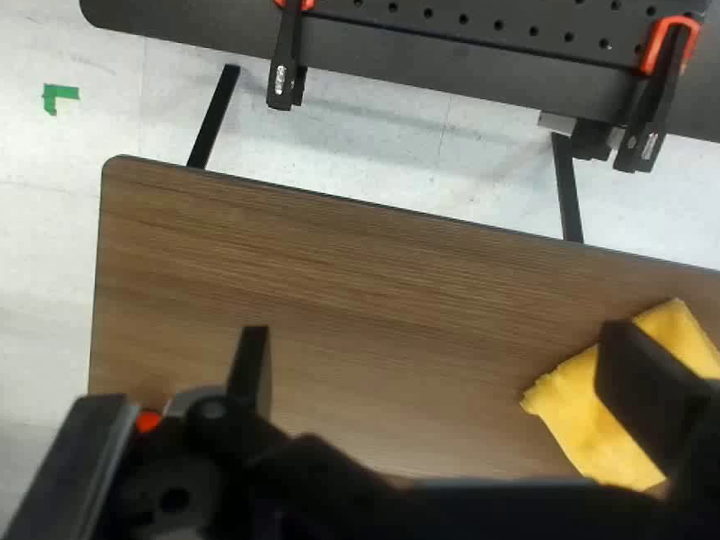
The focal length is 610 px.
Determine the distance from the point at column 154, row 130 to the point at column 272, row 306. Answer in cm. Just the number. -> 79.2
how much behind the point at column 689, row 277 is the point at column 154, row 130
Answer in cm. Just the number. -> 64.6
Of the two, the point at column 96, row 516 and the point at column 178, row 191, which one is farther back? -> point at column 178, row 191
Pick the farther one: the point at column 149, row 279 or the point at column 391, row 43. -> point at column 149, row 279
What's the as-the-crow-flies distance from the point at column 178, row 191 to the point at column 149, row 279? Answer in cm. Just the number. -> 9.4
How far is it from the point at column 689, row 277 over to the point at column 96, row 516? Answer in cm. Just the number. -> 61.5
